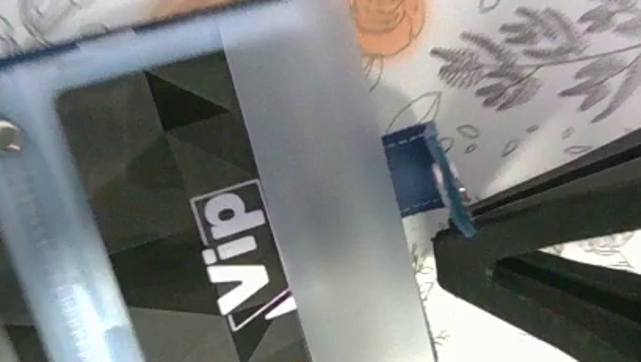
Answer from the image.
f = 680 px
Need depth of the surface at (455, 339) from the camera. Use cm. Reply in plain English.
From the lens, the surface at (455, 339) is about 18 cm away.
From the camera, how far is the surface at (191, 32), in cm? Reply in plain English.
Relative to the camera, the surface at (191, 32) sits at a depth of 14 cm.
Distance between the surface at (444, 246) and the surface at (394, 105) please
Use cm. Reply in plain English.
The real-world distance between the surface at (444, 246) and the surface at (394, 105) is approximately 4 cm.
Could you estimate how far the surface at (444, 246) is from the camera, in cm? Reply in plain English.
From the viewpoint of this photo, the surface at (444, 246) is 16 cm away.
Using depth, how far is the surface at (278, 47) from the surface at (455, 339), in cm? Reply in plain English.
From the surface at (278, 47) to the surface at (455, 339) it is 9 cm.
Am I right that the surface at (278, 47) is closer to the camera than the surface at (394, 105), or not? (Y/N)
Y
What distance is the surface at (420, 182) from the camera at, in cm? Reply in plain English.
From the viewpoint of this photo, the surface at (420, 182) is 16 cm away.
